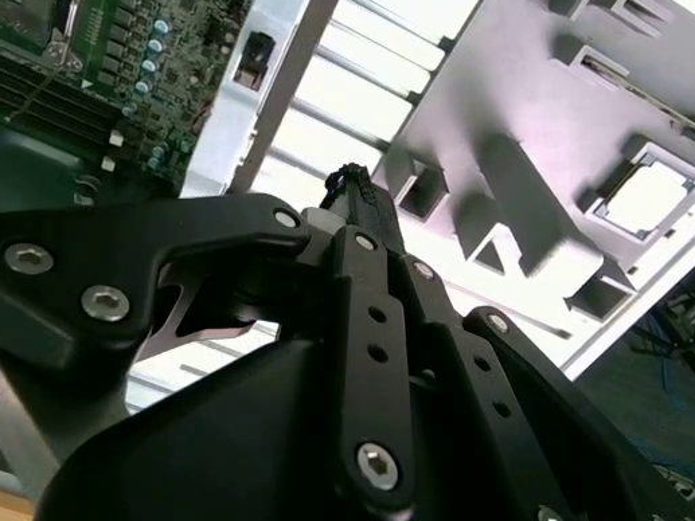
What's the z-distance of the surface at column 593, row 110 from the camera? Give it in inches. 14.2
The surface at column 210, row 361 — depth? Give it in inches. 19.0
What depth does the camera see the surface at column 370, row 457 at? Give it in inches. 2.6
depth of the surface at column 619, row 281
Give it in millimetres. 395
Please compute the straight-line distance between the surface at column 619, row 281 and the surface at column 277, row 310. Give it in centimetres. 35.1
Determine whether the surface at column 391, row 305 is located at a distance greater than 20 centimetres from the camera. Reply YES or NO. NO
